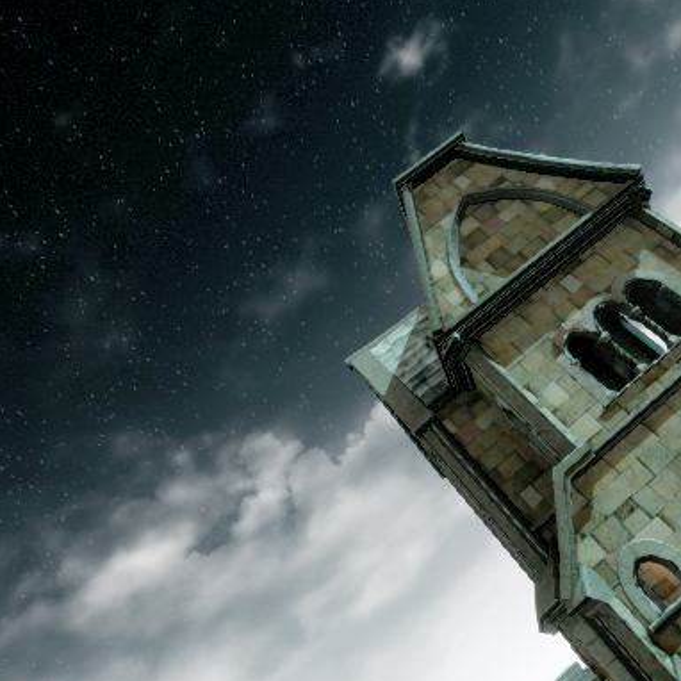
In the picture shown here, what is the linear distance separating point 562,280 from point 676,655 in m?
7.99

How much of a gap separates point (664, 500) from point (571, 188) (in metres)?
7.96

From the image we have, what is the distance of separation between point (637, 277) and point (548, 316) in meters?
2.29

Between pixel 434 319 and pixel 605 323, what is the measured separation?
8529mm

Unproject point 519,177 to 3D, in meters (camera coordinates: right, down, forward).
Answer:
(4.97, -4.41, 14.85)

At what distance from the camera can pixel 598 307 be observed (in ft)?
41.6

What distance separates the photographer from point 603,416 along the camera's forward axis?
11544mm

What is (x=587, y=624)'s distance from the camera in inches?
455

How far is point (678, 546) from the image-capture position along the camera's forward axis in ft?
32.8

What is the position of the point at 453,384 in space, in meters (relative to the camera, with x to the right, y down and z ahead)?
(3.18, 1.14, 14.98)

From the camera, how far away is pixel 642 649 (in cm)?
941

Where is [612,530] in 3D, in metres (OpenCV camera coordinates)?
(5.33, 3.64, 10.50)

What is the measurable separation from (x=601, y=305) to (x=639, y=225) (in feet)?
8.28

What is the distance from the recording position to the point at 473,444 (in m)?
14.7

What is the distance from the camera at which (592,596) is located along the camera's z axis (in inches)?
383

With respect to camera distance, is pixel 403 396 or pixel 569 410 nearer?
pixel 569 410

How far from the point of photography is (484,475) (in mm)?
14093

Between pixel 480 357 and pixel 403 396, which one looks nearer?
pixel 480 357

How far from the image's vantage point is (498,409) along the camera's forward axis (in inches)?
575

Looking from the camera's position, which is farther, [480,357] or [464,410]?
[464,410]

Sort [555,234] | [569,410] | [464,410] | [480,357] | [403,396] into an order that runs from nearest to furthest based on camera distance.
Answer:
[569,410], [480,357], [555,234], [464,410], [403,396]

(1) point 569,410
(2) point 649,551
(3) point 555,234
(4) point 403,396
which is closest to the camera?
(2) point 649,551

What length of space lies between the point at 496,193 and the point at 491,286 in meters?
2.82
